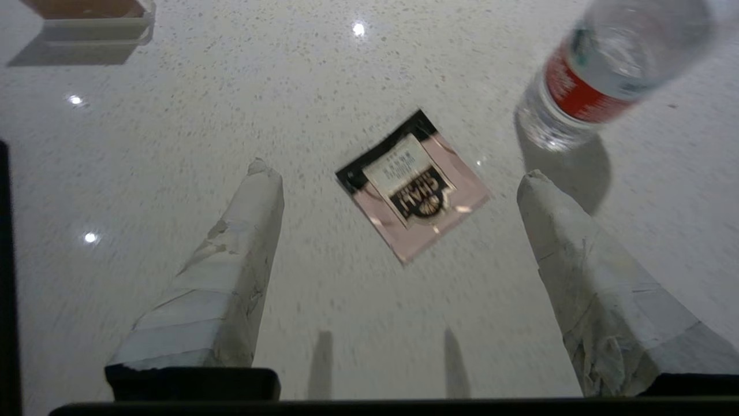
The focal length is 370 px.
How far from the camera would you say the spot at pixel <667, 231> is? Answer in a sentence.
In camera coordinates, the spot at pixel <667, 231> has a depth of 28.1 cm.
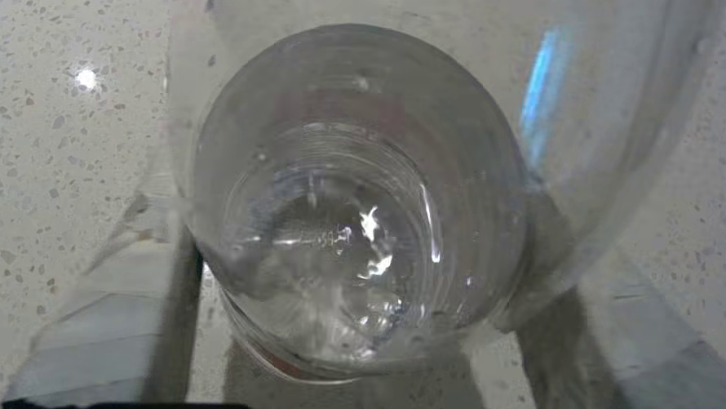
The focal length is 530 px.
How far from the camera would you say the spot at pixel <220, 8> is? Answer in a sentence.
In camera coordinates, the spot at pixel <220, 8> has a depth of 23.1 cm.
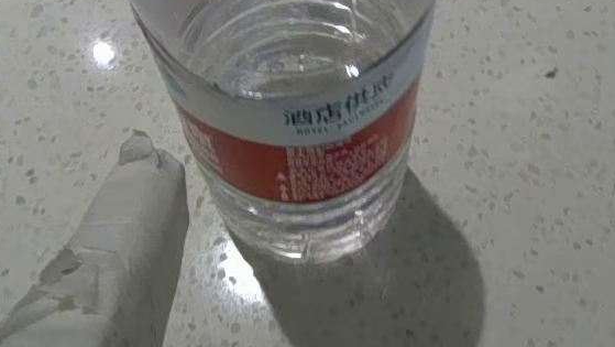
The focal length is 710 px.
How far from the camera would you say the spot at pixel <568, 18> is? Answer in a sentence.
In camera coordinates, the spot at pixel <568, 18> has a depth of 27.0 cm.
